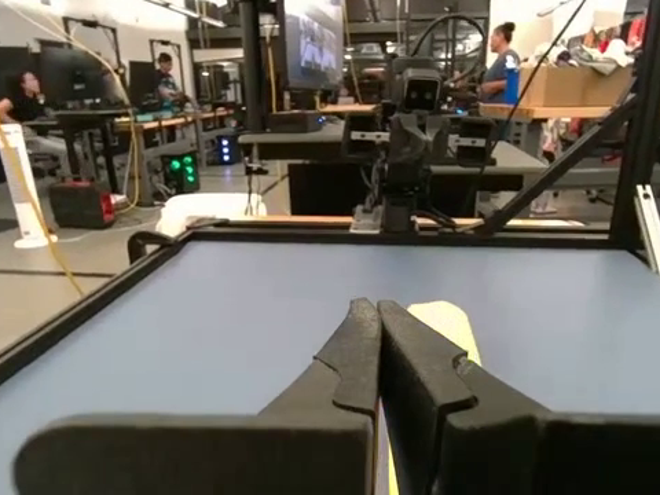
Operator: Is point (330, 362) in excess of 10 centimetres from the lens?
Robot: no
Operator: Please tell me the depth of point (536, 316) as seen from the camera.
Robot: About 49.4 centimetres from the camera.
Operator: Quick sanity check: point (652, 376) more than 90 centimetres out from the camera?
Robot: no
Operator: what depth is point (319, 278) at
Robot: The depth is 62.0 centimetres.
